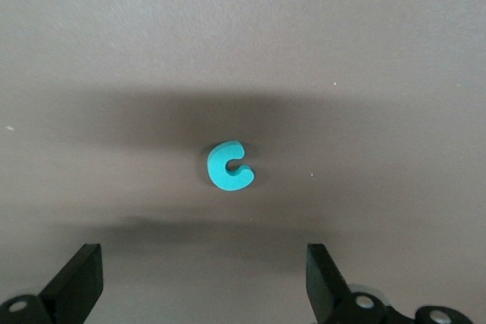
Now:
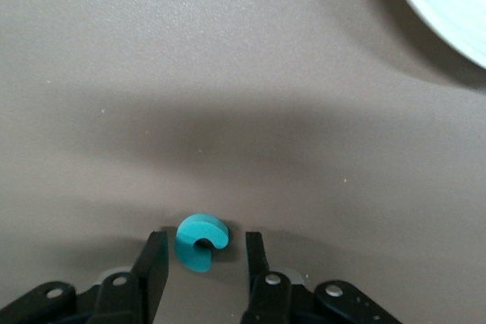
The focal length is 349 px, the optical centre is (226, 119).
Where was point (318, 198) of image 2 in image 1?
[314, 102]
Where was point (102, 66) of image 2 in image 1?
[108, 3]
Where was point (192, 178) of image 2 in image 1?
[201, 97]
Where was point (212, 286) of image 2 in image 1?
[231, 195]
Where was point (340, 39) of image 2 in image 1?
out of view
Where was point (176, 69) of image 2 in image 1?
out of view
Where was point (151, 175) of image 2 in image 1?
[164, 99]
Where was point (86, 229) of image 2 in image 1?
[111, 157]
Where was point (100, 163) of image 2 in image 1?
[117, 94]
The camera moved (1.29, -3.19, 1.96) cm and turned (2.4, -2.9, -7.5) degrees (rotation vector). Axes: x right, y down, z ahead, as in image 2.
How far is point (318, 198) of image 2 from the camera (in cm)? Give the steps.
Match in image 1: (314, 102)
Lens distortion: small
Without the rotation = (314, 102) rotated by (-2.4, 2.9, 7.5) degrees = (333, 129)
Shift in y = 129 − 198 = -69 px
Pixels from centre = 129 − 119 = 10 px
Depth = (focal length × move down − pixels from centre × move ahead) ÷ shift = (349 × (-3.19) − 10 × 1.96) ÷ (-69) = (-1113.31 − 19.6) ÷ (-69) = -1132.91 ÷ (-69) = 16.4 cm
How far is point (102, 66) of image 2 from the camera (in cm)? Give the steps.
Match in image 1: (108, 3)
Lens distortion: small
Without the rotation = (108, 3) rotated by (-2.4, 2.9, 7.5) degrees = (143, 8)
Shift in y = 8 − 66 = -58 px
Pixels from centre = 8 − 119 = -111 px
Depth = (focal length × move down − pixels from centre × move ahead) ÷ shift = (349 × (-3.19) − (-111) × 1.96) ÷ (-58) = (-1113.31 − (-217.56)) ÷ (-58) = -895.75 ÷ (-58) = 15.4 cm
